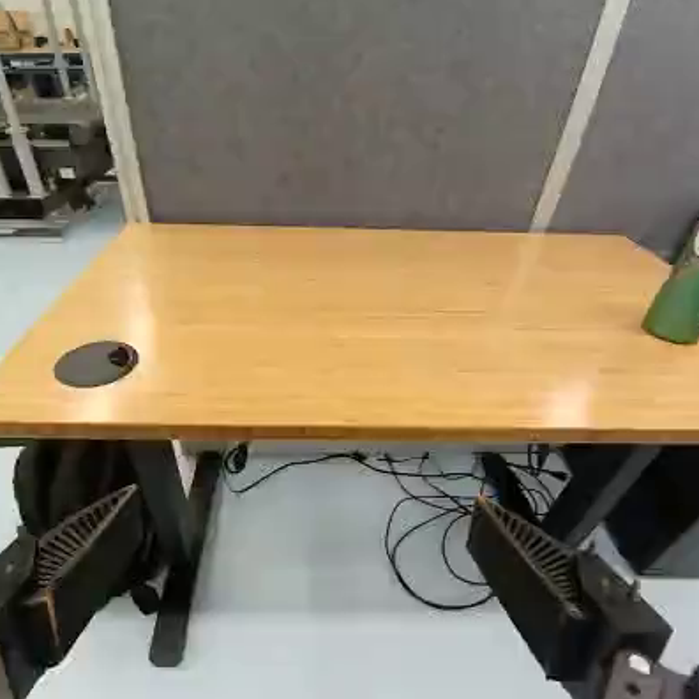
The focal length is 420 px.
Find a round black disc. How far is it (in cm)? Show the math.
Pixel: (97, 364)
Endpoints: (57, 364), (136, 364)
Span in pixels = 136 − 57 = 79 px
Actual span ≈ 9.1 cm
Distance from the camera = focal length × actual span ÷ span in pixels = 420 × 9.1 ÷ 79 = 48.4 cm
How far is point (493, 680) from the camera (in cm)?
87.6
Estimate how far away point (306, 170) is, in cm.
81.7
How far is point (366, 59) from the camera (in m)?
0.706
